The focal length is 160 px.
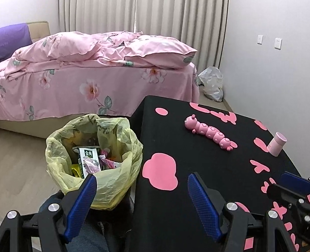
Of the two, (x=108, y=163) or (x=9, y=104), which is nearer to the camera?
(x=108, y=163)

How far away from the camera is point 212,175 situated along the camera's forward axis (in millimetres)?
288

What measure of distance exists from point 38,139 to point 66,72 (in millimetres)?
679

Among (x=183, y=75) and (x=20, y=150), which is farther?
(x=20, y=150)

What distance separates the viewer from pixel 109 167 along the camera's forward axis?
38.5cm

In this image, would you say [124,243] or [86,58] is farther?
[86,58]

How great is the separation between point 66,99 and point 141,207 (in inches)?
29.69

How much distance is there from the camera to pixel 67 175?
243 mm

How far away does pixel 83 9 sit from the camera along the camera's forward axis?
1.822 meters

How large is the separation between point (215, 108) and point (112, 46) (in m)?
0.568

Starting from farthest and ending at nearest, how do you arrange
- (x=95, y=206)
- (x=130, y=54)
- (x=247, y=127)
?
(x=130, y=54)
(x=247, y=127)
(x=95, y=206)

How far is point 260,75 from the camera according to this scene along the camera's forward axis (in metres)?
1.129

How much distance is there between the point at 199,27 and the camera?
194.5cm

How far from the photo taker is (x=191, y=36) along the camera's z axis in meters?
2.047

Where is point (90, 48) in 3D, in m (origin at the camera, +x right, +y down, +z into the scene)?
(-0.269, -0.343, 0.576)

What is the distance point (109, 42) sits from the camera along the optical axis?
2.549ft

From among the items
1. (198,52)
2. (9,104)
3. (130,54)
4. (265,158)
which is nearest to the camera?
(265,158)

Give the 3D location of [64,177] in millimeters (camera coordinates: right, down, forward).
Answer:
(-162, 90, 234)

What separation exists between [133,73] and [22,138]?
110.6cm

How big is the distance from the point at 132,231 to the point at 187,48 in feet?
2.041

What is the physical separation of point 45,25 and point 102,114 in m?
2.264

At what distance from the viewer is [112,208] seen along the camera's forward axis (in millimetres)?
237

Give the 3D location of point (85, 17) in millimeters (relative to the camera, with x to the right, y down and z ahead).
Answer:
(-1079, -1826, 1914)
